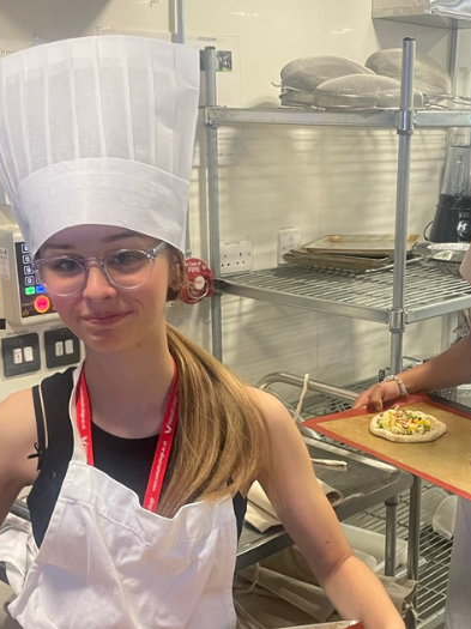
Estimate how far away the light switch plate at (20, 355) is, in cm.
176.8
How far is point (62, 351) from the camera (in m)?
1.831
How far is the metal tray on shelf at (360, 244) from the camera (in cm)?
228.9
